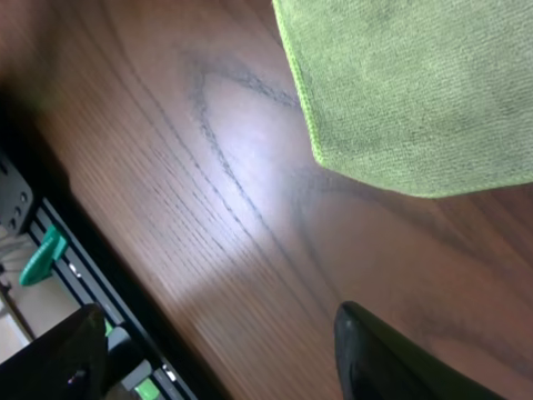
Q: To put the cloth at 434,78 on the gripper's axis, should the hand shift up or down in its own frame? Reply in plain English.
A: To aim directly at the cloth at 434,78, the end effector must shift, in its own frame, up.
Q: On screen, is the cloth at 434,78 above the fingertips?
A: Yes.
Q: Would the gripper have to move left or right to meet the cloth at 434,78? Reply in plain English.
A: With respect to the fingers, the cloth at 434,78 is located on the right.
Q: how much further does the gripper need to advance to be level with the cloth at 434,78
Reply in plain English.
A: Measured along the approach axis, the fingertips are short of the cloth at 434,78 by 98 mm.
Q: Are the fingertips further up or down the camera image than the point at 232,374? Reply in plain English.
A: The fingertips are further up in the camera image.
